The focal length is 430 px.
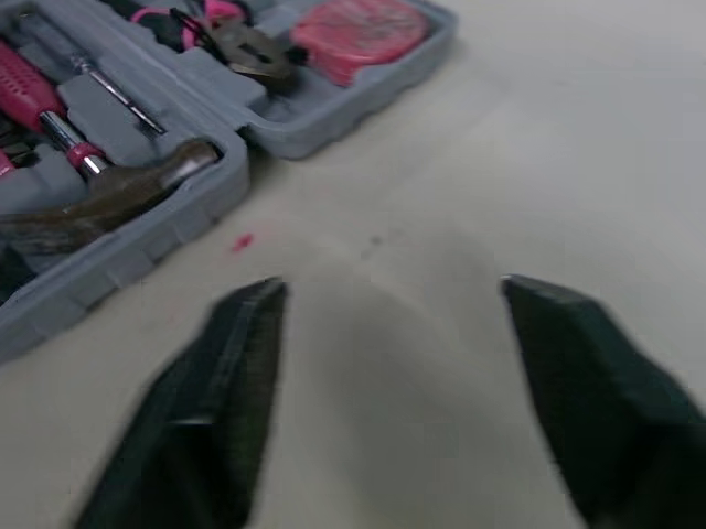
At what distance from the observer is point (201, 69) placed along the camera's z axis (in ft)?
0.629

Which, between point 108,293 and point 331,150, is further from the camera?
point 331,150

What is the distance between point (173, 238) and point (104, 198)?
2.6cm

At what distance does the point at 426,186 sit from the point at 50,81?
0.589 feet

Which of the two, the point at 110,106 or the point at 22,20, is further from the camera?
the point at 22,20

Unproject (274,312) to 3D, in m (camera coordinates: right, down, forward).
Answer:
(-0.016, 0.010, 0.087)

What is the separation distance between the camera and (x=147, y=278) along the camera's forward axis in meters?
0.153

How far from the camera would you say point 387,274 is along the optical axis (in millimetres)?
156

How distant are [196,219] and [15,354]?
6.9 centimetres

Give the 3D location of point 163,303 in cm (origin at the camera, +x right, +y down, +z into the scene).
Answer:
(-6.5, 1.4, 14.8)

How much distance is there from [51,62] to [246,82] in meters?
0.107

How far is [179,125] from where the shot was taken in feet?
0.583

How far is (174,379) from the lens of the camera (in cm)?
6.2

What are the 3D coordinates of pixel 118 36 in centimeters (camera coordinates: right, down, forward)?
(-11.2, -10.7, 20.4)

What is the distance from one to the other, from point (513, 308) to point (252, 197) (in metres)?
0.113

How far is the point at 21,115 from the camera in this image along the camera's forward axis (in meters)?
0.180

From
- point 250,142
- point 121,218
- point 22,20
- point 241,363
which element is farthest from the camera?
point 22,20

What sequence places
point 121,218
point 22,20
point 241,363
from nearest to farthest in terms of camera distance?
point 241,363 → point 121,218 → point 22,20

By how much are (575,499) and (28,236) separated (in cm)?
17.3

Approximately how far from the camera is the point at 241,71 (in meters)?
0.191

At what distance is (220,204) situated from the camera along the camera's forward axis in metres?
0.160

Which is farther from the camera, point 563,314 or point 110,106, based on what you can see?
point 110,106

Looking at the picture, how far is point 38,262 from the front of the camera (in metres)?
0.151
